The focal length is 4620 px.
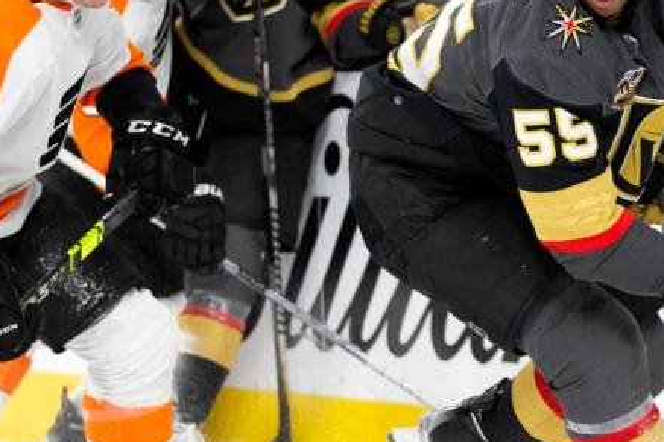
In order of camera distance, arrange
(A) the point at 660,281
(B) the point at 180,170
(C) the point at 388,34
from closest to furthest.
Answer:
(A) the point at 660,281 → (B) the point at 180,170 → (C) the point at 388,34

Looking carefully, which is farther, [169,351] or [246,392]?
[246,392]

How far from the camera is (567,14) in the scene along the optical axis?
6.69m

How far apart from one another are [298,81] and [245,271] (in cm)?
52

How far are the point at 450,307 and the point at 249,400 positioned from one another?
315 cm

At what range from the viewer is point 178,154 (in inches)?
321

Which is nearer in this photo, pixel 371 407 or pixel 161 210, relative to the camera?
pixel 161 210

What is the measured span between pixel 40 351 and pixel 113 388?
3.06 meters

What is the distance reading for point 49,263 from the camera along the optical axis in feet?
26.2

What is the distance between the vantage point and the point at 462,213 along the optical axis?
7421 mm

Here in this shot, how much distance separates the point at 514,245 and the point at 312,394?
9.85ft

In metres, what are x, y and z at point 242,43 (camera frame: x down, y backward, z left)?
(-0.38, -9.96, 0.19)

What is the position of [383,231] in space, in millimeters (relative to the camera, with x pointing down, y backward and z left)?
(18, -7597, -85)

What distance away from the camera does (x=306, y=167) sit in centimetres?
1013

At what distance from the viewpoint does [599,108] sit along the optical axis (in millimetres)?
6644

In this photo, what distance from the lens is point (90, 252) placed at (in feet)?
25.9

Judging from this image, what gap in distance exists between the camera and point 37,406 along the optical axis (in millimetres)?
11290

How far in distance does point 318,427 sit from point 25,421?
1355 mm

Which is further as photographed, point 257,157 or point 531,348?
point 257,157

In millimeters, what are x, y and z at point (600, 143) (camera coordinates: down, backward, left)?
(-112, -6648, -387)

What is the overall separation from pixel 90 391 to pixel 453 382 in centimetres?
167

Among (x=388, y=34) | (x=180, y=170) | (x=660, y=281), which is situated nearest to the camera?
(x=660, y=281)

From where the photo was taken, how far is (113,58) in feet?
26.8
